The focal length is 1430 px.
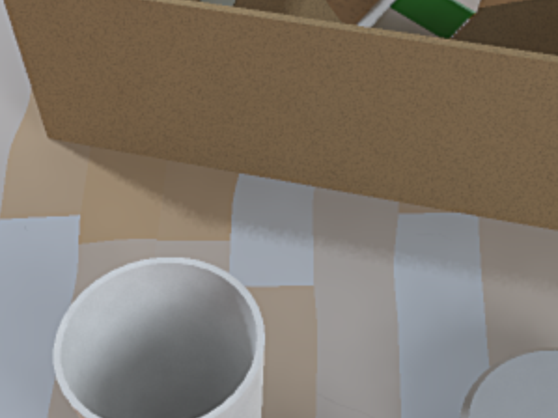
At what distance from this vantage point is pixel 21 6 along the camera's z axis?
716mm

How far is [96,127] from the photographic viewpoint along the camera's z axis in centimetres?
77.7

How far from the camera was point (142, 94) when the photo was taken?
2.434ft

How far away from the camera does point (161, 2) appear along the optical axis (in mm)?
683

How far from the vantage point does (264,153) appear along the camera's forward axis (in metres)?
0.751

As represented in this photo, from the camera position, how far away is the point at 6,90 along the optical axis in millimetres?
824

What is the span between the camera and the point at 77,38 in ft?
2.370
